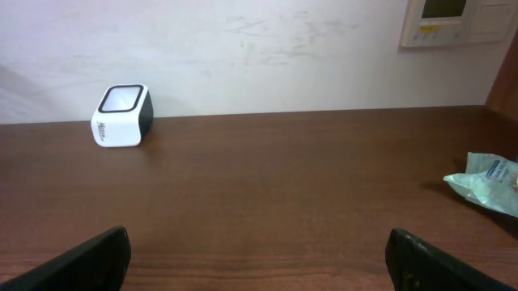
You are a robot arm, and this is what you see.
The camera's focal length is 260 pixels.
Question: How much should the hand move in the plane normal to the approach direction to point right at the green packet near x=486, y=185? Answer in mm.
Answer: The gripper should go 285 mm to the right and 110 mm down.

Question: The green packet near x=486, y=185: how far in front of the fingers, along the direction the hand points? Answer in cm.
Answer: Approx. 20.4 cm.

